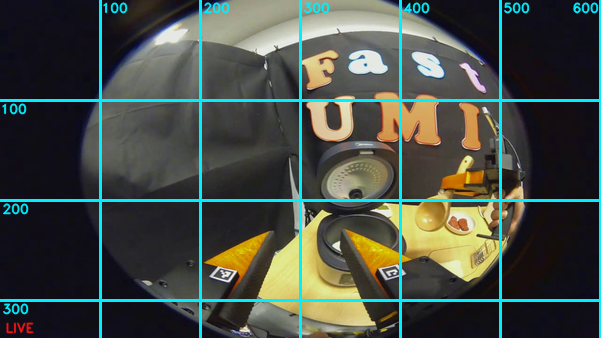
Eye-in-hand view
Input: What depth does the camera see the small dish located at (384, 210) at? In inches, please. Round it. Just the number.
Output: 26
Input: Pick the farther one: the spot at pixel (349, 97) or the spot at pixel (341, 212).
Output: spot at pixel (349, 97)
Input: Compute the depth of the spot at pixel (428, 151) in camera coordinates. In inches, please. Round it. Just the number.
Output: 22
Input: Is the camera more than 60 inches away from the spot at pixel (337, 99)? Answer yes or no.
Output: No
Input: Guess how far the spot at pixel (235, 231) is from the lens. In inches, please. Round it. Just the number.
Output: 29
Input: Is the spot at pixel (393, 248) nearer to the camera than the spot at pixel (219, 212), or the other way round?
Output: spot at pixel (393, 248)
